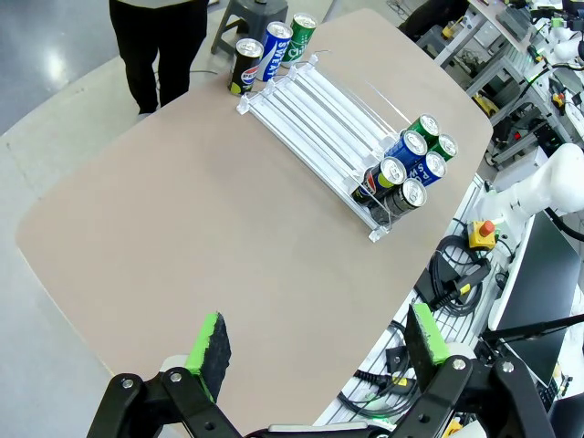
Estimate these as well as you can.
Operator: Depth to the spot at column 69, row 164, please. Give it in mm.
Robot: 1307 mm
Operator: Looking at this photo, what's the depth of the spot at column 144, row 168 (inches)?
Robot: 21.0 in
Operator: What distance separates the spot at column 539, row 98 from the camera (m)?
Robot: 1.579 m
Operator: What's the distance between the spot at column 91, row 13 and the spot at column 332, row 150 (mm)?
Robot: 2160 mm
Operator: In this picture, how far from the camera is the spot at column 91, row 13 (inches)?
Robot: 63.9 in
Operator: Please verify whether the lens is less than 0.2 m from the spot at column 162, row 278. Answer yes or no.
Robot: No
